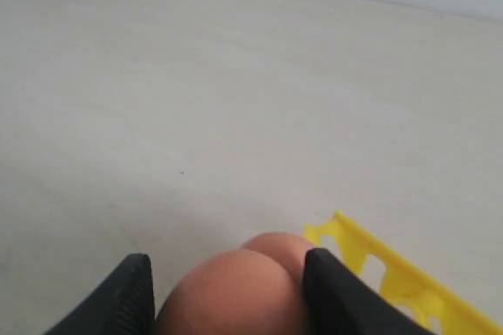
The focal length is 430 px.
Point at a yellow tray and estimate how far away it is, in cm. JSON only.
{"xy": [407, 286], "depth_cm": 16.8}
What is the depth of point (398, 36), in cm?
32.9
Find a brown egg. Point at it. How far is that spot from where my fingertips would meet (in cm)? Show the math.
Where the fingertips would meet: at (226, 284), depth ≈ 12.0 cm
Brown egg: at (233, 329), depth ≈ 9.3 cm
Ahead = object depth - fingertip depth = 9.3 - 12.0 = -2.7 cm
Right of the fingertips ≈ 0.1 cm
Down from the fingertips ≈ 0.2 cm
Distance = √(ahead² + right² + down²) = √((-2.7)² + 0.1² + 0.2²) = 2.7 cm
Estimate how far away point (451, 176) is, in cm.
23.8
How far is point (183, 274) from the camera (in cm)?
22.1
